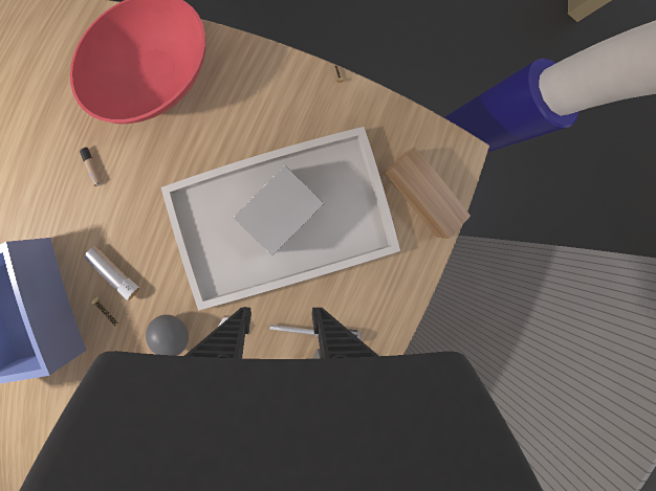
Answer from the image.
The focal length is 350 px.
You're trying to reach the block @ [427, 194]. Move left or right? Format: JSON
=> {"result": "right"}
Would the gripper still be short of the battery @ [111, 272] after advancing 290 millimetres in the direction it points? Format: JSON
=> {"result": false}
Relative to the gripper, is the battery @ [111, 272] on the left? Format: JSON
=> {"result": true}
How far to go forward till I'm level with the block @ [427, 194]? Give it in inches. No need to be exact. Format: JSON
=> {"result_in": 6}
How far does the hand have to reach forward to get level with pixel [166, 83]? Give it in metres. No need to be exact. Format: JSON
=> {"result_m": 0.22}
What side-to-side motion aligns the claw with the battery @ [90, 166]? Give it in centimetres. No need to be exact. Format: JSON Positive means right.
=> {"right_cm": -20}
